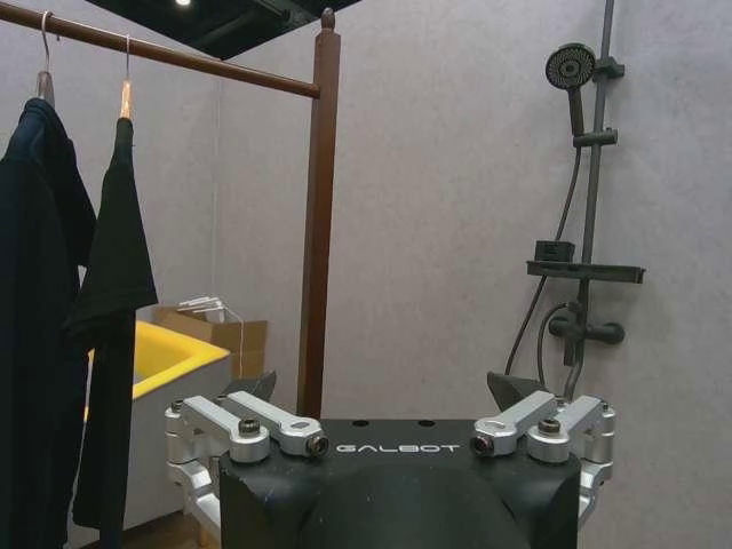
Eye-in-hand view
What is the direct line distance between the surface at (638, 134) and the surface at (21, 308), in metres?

1.401 metres

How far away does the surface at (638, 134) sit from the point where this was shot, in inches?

47.6 inches

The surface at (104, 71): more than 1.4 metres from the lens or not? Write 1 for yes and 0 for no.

1

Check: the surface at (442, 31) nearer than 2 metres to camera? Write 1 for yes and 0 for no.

1

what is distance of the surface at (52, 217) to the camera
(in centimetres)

50.7 centimetres

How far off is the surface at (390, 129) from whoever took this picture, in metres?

1.772 metres

